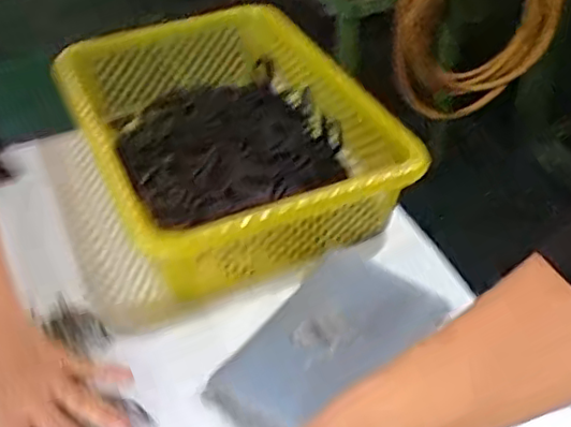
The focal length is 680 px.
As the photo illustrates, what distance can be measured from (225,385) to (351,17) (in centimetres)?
103.6

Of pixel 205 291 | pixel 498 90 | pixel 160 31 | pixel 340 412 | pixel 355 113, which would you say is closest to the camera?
pixel 340 412

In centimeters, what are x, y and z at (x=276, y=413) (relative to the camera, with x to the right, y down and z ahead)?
(-0.6, 14.0, 47.3)

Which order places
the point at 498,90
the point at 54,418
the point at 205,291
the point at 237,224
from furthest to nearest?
the point at 498,90 → the point at 205,291 → the point at 237,224 → the point at 54,418

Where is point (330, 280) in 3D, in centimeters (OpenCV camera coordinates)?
(3.6, 5.4, 54.3)

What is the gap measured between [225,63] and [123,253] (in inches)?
11.37

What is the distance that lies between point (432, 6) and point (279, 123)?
2.508ft

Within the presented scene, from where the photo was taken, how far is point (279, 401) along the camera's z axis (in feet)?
1.556

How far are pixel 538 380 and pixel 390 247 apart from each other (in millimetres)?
285

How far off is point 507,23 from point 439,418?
127.4 cm

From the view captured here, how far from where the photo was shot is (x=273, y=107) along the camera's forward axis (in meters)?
0.751

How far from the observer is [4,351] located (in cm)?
49.2

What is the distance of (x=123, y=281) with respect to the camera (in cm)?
58.8

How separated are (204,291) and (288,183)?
144mm

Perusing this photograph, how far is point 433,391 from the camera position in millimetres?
331

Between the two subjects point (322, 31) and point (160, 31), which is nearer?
point (160, 31)

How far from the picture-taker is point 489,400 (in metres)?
0.329

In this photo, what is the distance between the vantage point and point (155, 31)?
75.6 cm

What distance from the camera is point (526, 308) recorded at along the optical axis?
1.070 ft

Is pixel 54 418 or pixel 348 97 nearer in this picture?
pixel 54 418

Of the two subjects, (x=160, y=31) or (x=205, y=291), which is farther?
(x=160, y=31)

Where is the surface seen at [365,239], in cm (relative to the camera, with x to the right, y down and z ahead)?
(7.3, 2.4, 61.9)

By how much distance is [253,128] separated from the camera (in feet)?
2.382
